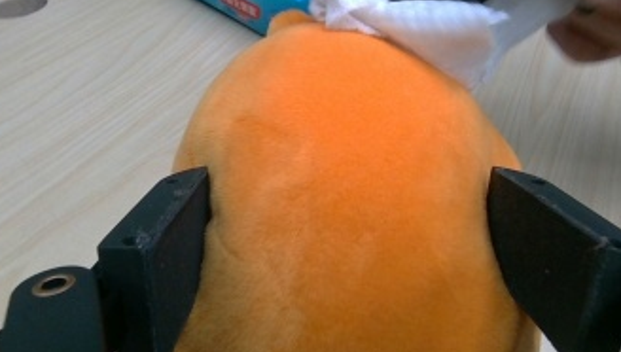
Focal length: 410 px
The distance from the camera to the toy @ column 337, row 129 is 87 mm.
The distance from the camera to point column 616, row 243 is 66 mm.
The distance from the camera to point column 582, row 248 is 69 mm.
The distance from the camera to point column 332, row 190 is 83 mm.
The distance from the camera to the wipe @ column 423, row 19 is 116 mm.
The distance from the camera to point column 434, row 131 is 91 mm.
